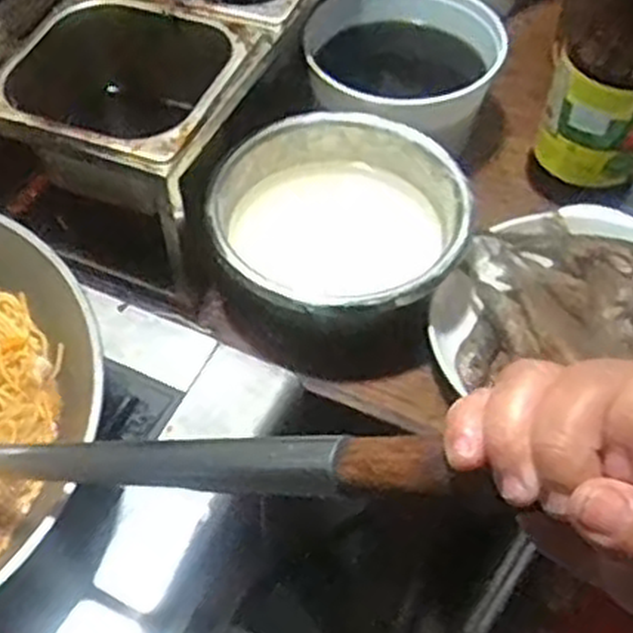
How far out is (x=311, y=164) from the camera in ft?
2.385

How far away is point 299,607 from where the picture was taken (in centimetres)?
130.9

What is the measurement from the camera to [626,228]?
718 mm

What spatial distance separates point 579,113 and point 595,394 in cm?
52.0

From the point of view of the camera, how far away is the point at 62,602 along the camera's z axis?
0.500m

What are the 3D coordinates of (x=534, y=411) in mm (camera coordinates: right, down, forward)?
(64, 30, 263)

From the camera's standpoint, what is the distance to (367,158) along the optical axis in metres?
0.718

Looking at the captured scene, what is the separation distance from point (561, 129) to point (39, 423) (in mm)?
488

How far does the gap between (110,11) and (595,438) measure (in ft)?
1.933

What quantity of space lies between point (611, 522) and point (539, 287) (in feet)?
1.402

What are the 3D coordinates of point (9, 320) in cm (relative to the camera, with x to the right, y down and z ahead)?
(-21.5, 0.3, 57.4)

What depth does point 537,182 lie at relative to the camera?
0.793m

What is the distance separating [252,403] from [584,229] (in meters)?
0.309

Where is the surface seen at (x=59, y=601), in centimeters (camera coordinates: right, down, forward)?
(-16.0, 17.7, 49.9)

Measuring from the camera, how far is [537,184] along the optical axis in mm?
793

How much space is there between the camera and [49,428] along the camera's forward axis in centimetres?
52.9

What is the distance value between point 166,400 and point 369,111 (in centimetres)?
29.0

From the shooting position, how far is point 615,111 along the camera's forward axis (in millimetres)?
711
